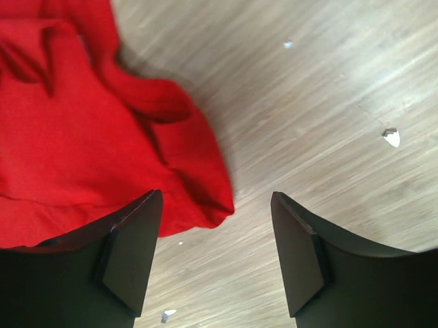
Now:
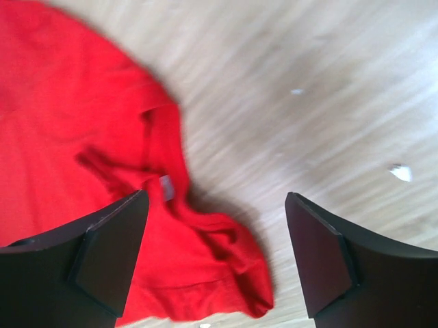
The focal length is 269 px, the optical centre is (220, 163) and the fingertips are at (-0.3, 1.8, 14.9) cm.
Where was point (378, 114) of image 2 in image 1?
[378, 74]
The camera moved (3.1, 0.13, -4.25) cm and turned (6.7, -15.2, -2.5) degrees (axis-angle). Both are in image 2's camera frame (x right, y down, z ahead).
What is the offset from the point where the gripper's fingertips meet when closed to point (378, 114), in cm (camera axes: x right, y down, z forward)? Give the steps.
Same point in image 1: (378, 74)
Lens distortion: small
Without the rotation = (378, 74) rotated by (-6.7, 15.2, 2.5) degrees = (491, 102)
Shift in x = 491 - 378 = 113 px
Pixels from centre = 491 - 220 = 271 px
Depth = (focal length * move right - pixels from centre * move ahead) / shift = (269 * 3.1 - 271 * (-4.25)) / 113 = (833.9 - (-1151.75)) / 113 = 1985.65 / 113 = 17.6 cm
Right of the camera ≈ 10.6 cm
Down from the camera ≈ -3.2 cm
Offset = (right, down, depth) - fingertips = (10.6, -3.2, 17.6) - (-0.3, 1.8, 14.9) = (10.9, -5.0, 2.7) cm
Would the fingertips close on that exact spot? no
